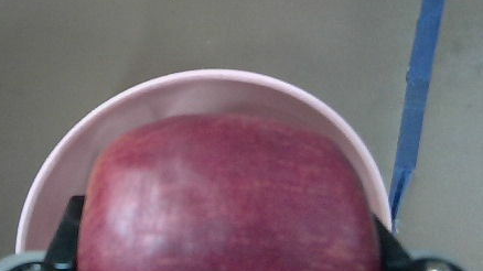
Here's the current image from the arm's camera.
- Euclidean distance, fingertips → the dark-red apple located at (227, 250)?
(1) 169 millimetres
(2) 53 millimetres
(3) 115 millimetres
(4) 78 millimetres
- 2
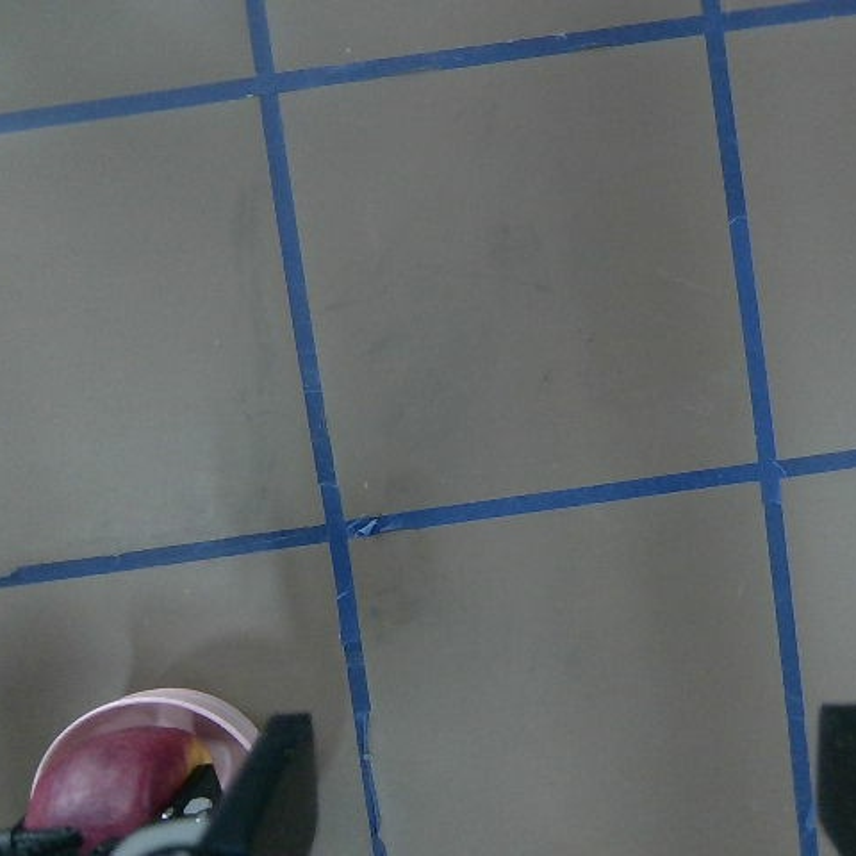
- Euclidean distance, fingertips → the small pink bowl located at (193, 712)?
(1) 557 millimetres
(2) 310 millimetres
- 2
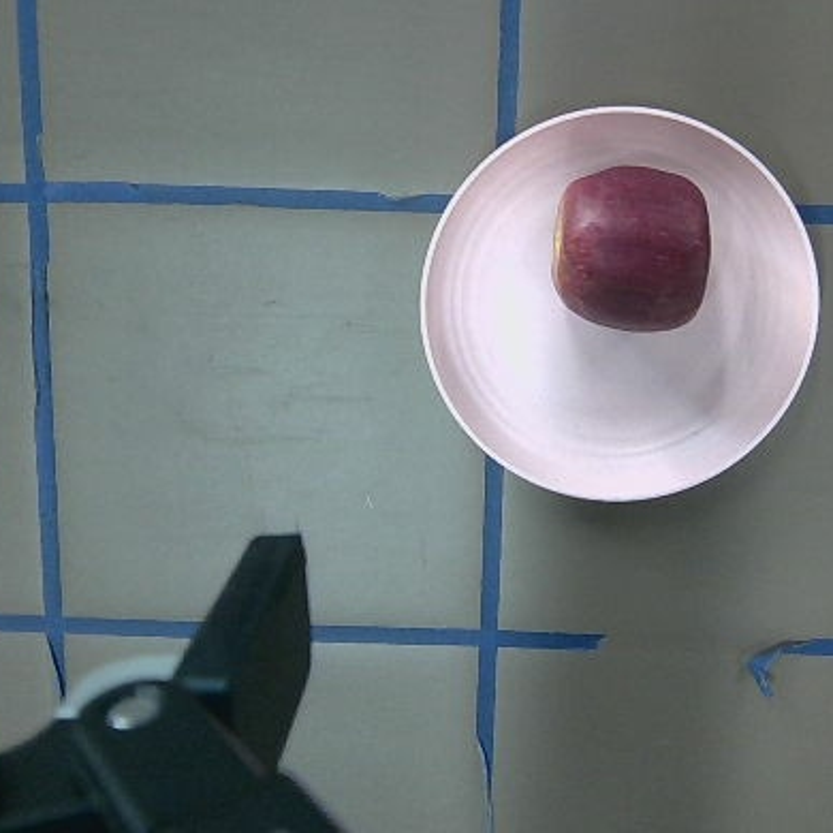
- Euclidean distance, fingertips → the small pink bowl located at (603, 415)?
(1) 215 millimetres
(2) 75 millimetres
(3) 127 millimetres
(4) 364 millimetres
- 4
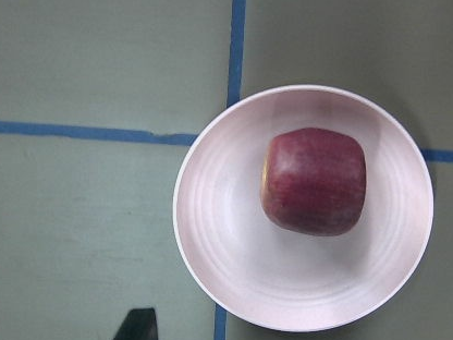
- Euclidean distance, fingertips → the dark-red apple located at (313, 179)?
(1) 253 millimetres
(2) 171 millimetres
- 2
